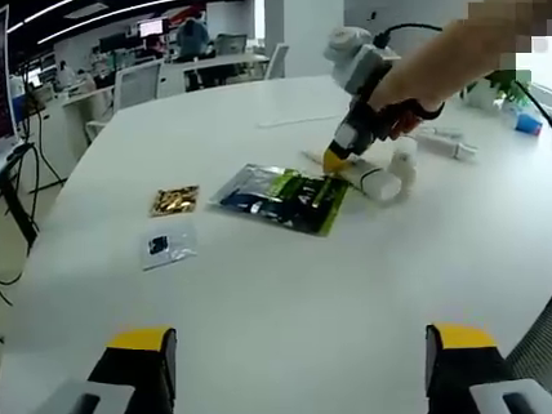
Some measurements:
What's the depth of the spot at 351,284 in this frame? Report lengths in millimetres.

Depth: 233 mm.

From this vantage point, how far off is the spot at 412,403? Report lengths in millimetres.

Approximately 136 mm.

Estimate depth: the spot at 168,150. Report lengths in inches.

Somewhere near 20.2 in.

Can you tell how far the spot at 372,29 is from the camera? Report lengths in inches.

110.1 in or so.

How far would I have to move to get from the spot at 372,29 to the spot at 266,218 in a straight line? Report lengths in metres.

The distance is about 3.584 m.

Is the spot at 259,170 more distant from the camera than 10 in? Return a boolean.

true

